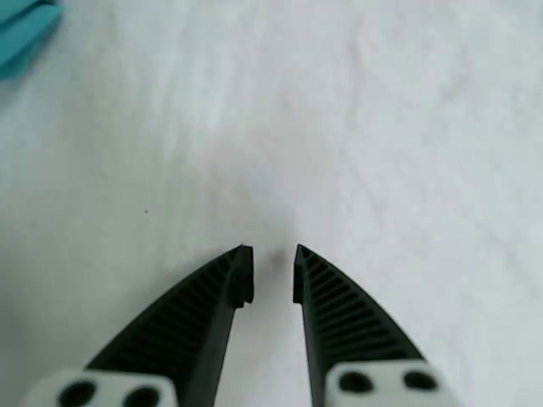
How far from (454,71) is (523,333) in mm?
89

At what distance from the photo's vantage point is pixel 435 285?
0.128 metres

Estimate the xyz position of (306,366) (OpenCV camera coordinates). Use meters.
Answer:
(0.012, 0.056, 0.131)

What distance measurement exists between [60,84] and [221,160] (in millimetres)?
62

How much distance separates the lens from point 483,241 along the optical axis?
0.412 feet

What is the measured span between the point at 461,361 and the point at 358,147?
3.12 inches

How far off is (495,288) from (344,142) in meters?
0.069

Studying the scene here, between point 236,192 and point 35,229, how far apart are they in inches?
2.91

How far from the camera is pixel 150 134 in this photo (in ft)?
0.433

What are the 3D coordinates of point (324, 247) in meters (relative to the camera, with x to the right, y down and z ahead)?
(0.018, 0.015, 0.130)

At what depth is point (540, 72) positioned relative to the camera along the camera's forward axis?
12.0 centimetres

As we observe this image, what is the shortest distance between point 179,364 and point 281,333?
0.059m

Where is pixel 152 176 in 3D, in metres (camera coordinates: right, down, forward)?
(-0.041, -0.009, 0.133)

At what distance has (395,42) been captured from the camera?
12.4 cm

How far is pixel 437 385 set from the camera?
2.82 inches

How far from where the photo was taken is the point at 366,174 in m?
0.127

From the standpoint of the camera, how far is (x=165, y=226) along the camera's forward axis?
0.134m

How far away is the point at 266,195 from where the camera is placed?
130 millimetres
